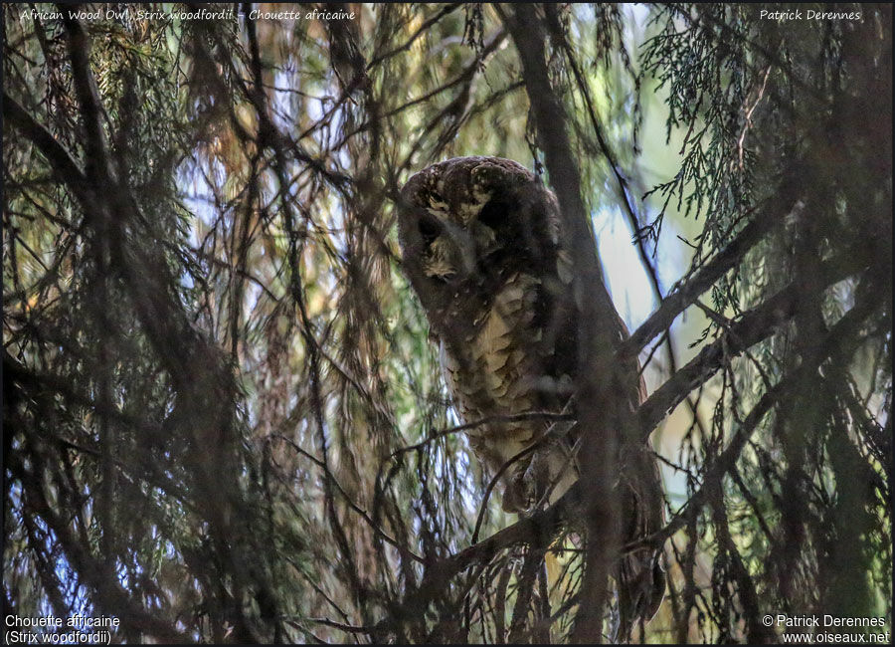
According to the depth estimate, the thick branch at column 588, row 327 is 32 inches from the camera.
